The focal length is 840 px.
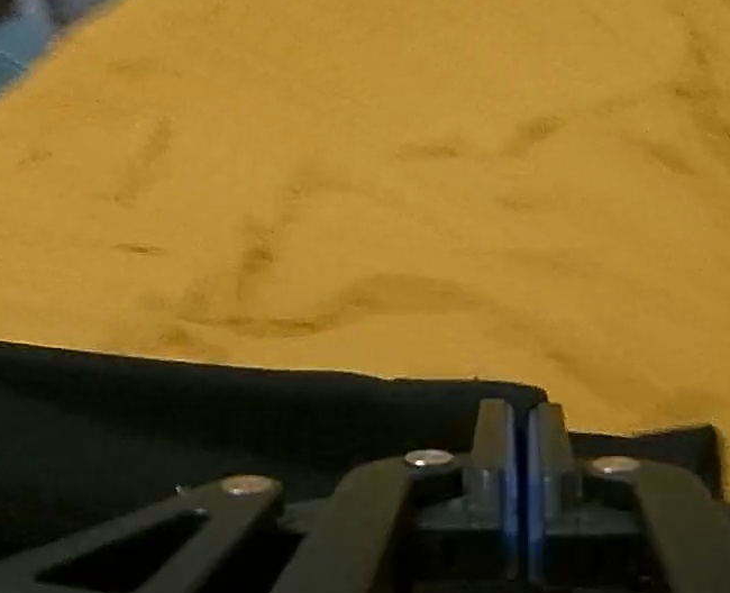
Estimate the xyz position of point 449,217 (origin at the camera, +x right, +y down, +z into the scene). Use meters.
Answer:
(0.055, -0.051, 0.537)

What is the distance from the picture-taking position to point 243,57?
1031 mm

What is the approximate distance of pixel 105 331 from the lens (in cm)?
59.6

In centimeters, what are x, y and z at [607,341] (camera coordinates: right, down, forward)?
(11.7, 2.3, 39.4)

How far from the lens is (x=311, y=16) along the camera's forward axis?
1.056 meters

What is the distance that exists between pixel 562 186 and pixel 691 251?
11.8cm

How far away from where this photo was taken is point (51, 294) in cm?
68.2

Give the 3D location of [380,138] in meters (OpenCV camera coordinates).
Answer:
(0.011, -0.131, 0.690)

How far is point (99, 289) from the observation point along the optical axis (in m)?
0.658

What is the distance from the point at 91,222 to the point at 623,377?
56.3 cm

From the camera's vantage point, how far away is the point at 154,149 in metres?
0.881

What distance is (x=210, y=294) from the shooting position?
22.95 inches

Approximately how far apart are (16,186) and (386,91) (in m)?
0.478

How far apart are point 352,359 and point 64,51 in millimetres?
967

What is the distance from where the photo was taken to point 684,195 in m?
0.452

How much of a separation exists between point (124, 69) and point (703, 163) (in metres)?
0.889

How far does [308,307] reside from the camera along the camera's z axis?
0.523 m
